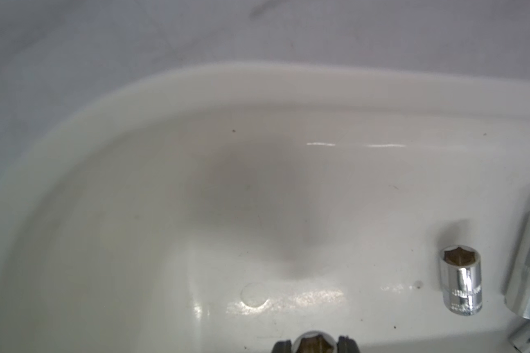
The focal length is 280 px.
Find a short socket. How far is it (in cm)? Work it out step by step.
Position in the image: (458, 258)
Endpoints: (459, 245), (461, 314)
Span in pixels = √((461 - 459)² + (314 - 245)²) = 69 px
Physical span ≈ 3.0 cm
Depth = focal length · physical span / span in pixels = 280 · 3.0 / 69 = 12.2 cm
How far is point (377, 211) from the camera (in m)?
0.116
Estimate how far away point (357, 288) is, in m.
0.128
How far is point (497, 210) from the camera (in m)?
0.126
